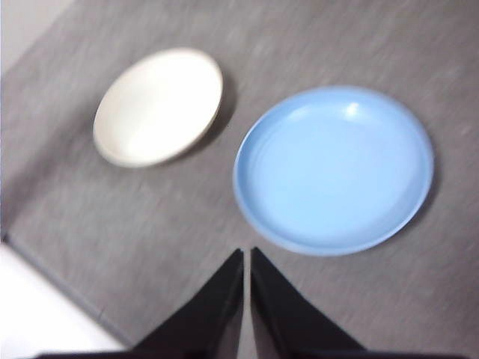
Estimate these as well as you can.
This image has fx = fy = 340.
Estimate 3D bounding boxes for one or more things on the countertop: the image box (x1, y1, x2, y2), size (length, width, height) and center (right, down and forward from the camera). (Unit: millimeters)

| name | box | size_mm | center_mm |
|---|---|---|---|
| blue plate | [234, 87, 433, 255] | [194, 190, 25] | [93, -13, 365] |

